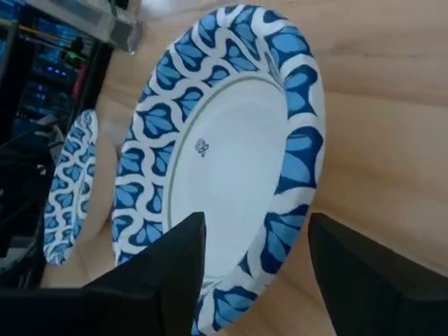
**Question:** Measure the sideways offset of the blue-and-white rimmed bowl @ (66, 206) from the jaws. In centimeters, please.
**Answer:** Left by 22.7 centimeters

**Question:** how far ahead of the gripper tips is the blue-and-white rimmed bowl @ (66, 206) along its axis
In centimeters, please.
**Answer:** 26.0 centimeters

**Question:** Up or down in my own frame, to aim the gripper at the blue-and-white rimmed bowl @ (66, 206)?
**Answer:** Down

